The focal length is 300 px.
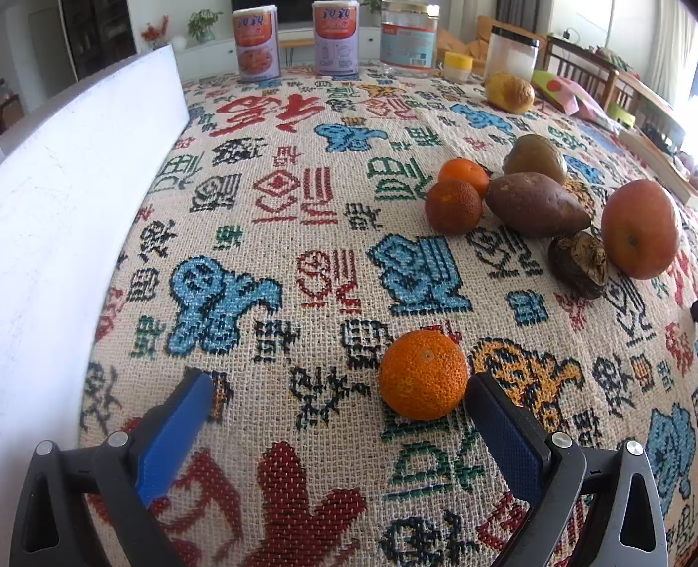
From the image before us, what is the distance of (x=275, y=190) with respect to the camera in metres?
0.19

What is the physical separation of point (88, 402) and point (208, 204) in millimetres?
140

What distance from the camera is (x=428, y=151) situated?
22.5cm

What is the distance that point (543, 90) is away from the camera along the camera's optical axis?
0.39 m

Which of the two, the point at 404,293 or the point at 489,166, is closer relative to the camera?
the point at 404,293

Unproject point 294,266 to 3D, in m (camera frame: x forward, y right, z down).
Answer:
(0.148, -0.027, -0.008)

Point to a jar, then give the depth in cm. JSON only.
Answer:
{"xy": [408, 35], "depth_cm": 32.3}

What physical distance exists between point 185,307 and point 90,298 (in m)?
0.06

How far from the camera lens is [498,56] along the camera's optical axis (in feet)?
1.15

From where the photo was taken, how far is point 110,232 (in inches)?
5.64

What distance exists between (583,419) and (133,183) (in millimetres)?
303

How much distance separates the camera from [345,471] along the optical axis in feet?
0.31

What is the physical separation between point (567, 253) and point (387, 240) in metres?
0.10

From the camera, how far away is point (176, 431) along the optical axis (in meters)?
0.07

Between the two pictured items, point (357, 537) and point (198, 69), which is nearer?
point (357, 537)

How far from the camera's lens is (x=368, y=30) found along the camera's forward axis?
6.370 ft

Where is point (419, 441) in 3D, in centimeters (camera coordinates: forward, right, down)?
(10.0, 2.7, 5.8)

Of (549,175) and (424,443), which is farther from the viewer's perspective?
(549,175)
